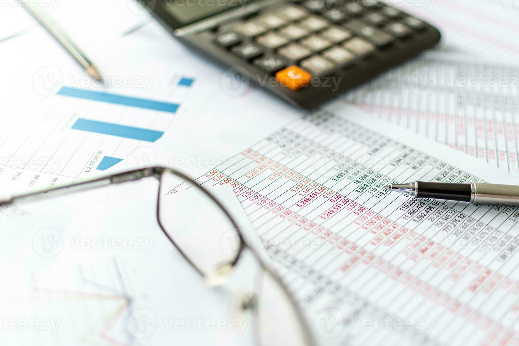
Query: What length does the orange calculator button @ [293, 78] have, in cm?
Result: About 1.9 cm
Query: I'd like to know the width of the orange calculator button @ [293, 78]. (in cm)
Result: About 1.4 cm
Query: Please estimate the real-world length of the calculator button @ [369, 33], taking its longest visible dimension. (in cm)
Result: About 3.0 cm
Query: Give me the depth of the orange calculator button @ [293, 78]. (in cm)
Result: About 35.7 cm
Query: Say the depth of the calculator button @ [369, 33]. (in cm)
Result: About 39.4 cm
